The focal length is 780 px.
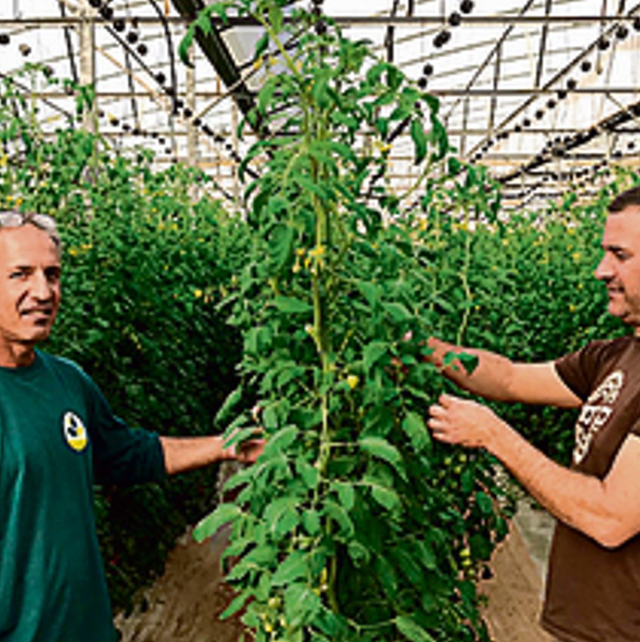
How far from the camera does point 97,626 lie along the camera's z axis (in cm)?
172

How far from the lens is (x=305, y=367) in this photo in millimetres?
1609

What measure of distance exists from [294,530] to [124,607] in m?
2.25

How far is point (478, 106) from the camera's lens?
19863 millimetres

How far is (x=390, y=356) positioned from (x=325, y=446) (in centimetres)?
28

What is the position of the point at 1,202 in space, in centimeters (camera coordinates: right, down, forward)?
(-110, -41, 271)

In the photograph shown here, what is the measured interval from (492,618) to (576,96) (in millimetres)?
14802

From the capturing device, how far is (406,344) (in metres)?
1.72

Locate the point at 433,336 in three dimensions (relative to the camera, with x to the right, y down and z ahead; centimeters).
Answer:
(33, 4, 224)

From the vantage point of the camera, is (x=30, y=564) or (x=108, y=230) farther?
(x=108, y=230)

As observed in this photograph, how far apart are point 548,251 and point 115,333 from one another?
3798mm

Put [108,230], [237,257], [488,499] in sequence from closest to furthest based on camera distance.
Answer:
[488,499], [108,230], [237,257]

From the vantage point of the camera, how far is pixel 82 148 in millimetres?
3012

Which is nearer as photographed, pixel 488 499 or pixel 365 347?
pixel 365 347

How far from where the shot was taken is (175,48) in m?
12.7

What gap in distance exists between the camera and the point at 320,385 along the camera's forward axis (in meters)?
1.61

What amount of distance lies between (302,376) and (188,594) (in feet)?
8.95

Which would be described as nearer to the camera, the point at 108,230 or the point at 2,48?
the point at 108,230

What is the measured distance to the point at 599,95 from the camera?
15969 mm

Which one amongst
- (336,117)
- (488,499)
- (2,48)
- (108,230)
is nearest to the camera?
(336,117)

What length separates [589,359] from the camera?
2035 millimetres

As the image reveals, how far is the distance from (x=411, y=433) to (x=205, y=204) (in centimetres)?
465

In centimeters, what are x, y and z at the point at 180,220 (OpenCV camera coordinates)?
(-82, -59, 459)
